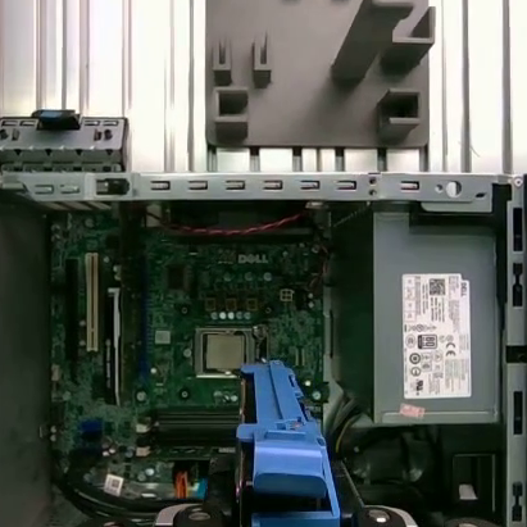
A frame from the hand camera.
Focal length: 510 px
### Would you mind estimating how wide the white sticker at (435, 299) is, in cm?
That'd be about 4.2 centimetres.

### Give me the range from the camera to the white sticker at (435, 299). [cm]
It's about 31.5 centimetres away.

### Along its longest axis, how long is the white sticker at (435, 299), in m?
Best guess, 0.077 metres.

